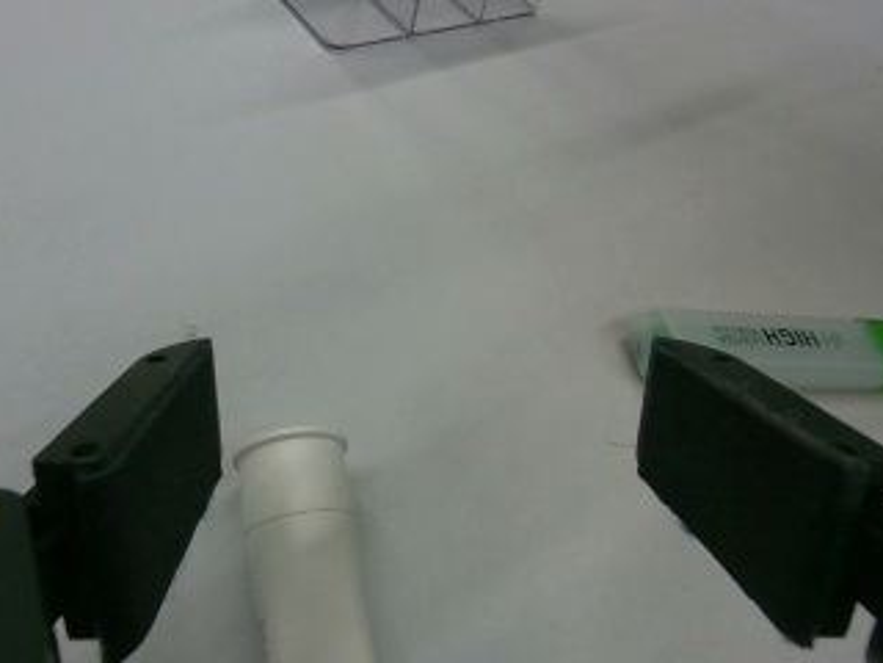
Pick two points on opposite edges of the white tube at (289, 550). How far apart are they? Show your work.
Physical size ≈ 2.2 cm
Edge pixels: (247, 556), (356, 541)
Apparent size = √((356 − 247)² + (556 − 541)²) = 110 px
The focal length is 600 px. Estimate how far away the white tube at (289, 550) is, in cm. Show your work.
Distance from the camera = focal length × physical size ÷ apparent size = 600 × 2.2 ÷ 110 = 12.0 cm
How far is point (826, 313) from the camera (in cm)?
21.4
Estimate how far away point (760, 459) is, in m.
0.074
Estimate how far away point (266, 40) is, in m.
0.260
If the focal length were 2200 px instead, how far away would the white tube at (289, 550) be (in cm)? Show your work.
Distance from the camera = focal length × physical size ÷ apparent size = 2200 × 2.2 ÷ 110 = 44.0 cm
